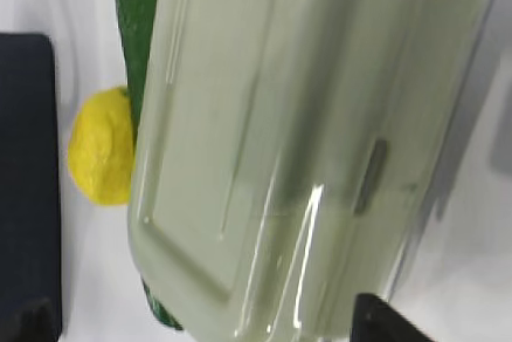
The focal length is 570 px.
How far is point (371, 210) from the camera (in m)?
0.133
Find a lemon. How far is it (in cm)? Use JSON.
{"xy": [101, 146], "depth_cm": 28.1}
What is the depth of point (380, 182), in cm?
13.0
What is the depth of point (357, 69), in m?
0.122
